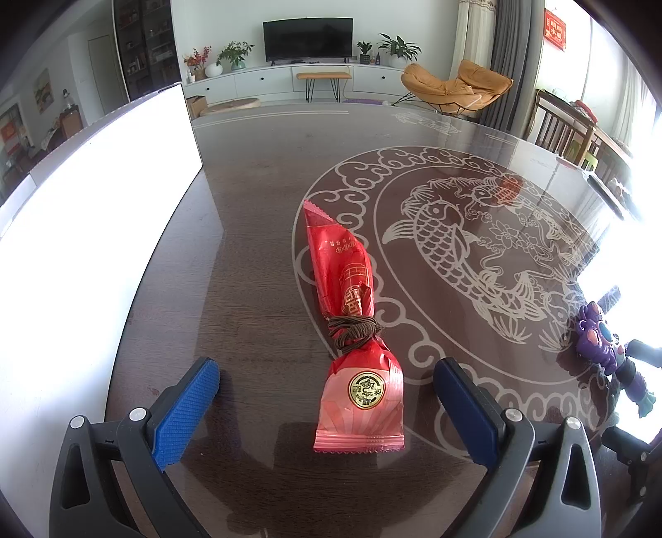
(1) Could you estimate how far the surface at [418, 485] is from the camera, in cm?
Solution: 7.4 cm from the camera.
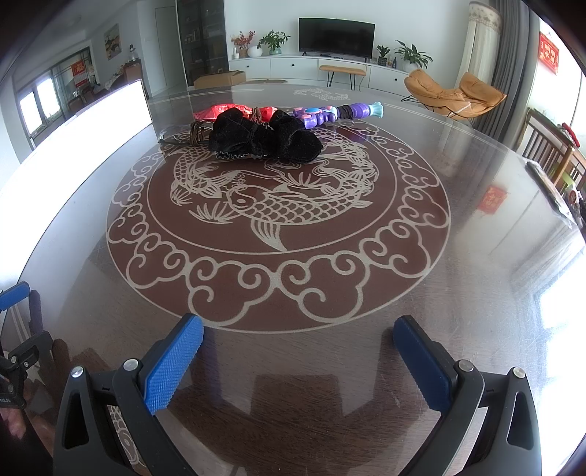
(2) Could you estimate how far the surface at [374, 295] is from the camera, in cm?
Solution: 11.6 cm from the camera.
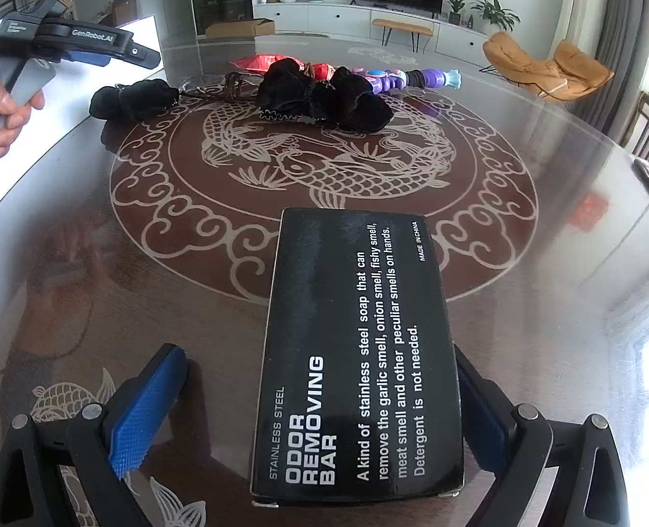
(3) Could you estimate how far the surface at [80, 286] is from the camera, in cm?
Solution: 12.0 cm from the camera.
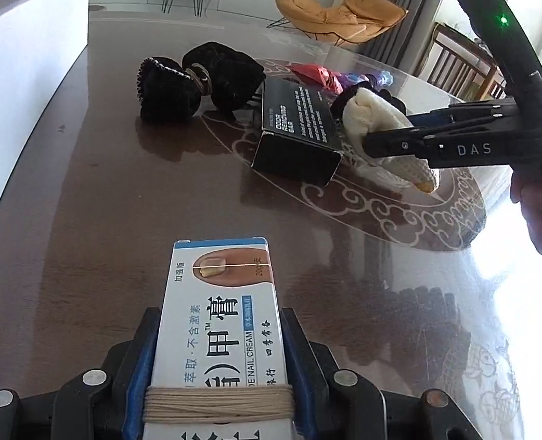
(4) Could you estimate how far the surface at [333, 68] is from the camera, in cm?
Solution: 46.0 cm from the camera.
